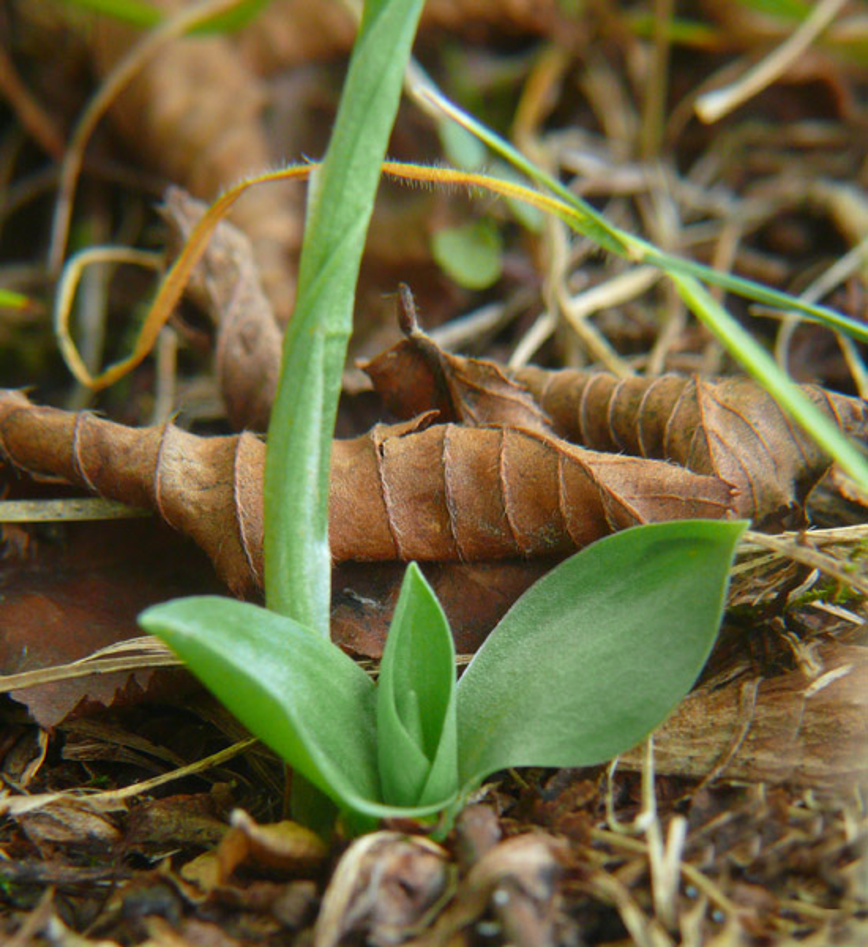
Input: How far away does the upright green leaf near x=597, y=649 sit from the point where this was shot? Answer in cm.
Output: It's 6.7 centimeters away.
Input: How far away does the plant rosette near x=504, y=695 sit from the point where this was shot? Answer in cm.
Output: It's 6.9 centimeters away.
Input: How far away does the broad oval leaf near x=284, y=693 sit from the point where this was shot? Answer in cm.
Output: It's 6.3 centimeters away.
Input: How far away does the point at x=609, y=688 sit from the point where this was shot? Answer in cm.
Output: It's 6.6 centimeters away.
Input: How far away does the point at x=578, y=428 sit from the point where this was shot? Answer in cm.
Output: It's 8.8 centimeters away.
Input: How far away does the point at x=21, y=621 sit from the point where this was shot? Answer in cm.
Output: It's 7.9 centimeters away.
